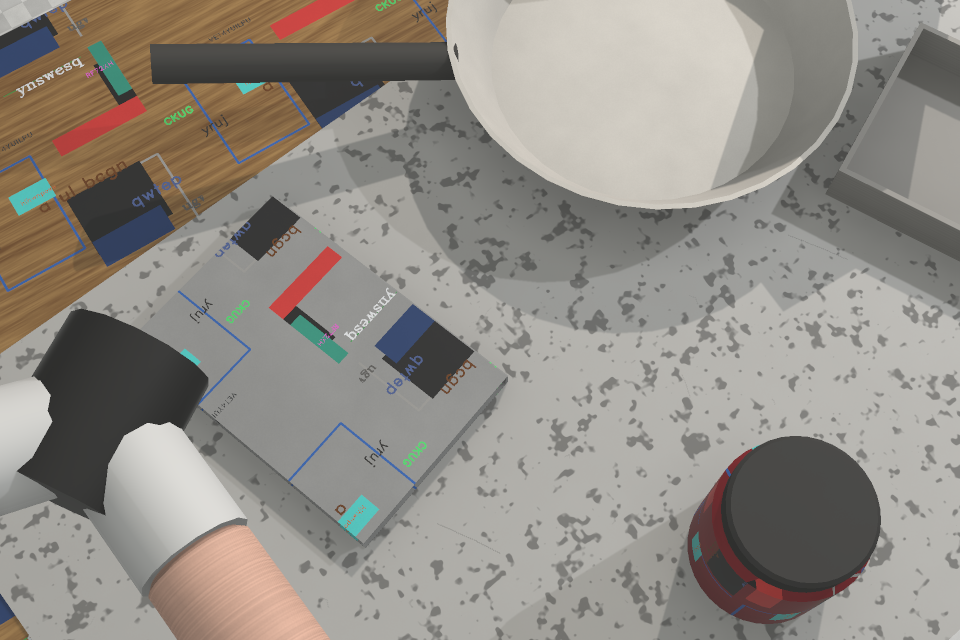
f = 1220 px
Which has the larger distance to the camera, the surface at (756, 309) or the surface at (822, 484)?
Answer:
surface at (756, 309)
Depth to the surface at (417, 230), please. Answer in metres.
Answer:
0.710
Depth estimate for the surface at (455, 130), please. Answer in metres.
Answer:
0.735
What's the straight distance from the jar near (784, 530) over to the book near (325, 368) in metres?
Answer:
0.259
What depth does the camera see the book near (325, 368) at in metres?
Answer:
0.665
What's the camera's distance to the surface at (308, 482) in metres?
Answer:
0.641
